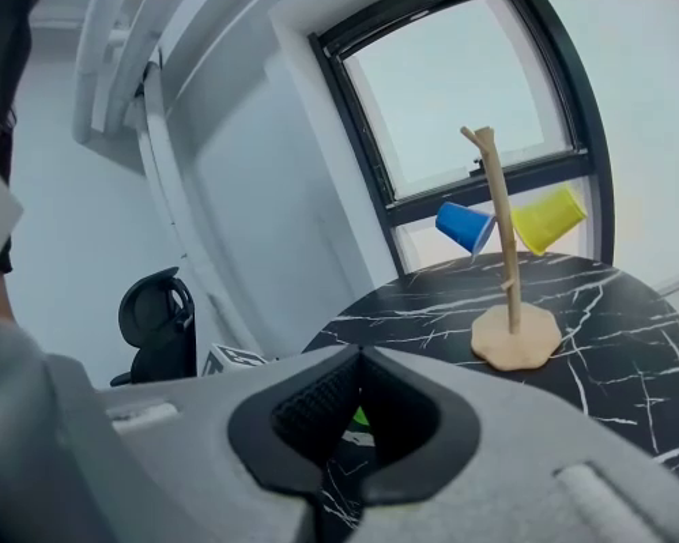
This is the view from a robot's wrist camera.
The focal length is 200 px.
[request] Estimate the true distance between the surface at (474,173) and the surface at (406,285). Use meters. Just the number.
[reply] 0.537
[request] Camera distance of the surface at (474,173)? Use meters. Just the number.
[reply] 0.653
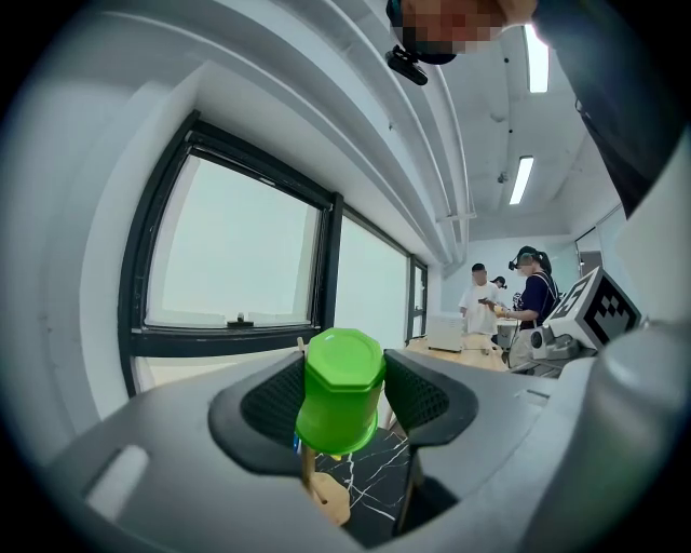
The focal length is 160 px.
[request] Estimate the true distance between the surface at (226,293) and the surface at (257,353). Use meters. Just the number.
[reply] 0.317
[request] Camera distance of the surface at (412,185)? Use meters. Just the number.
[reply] 1.169
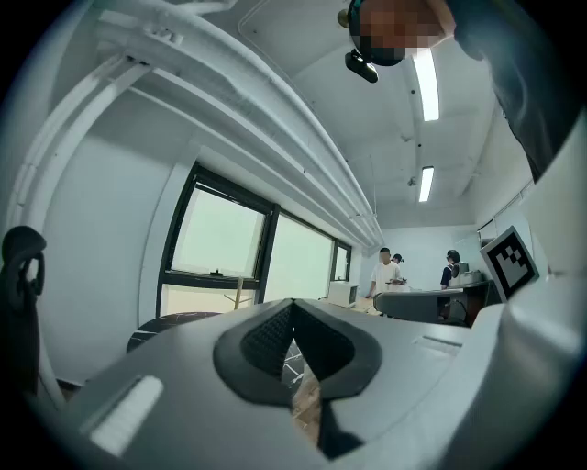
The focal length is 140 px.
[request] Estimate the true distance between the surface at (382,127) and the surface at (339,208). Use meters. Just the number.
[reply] 1.504
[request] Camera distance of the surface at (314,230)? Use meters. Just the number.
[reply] 2.237
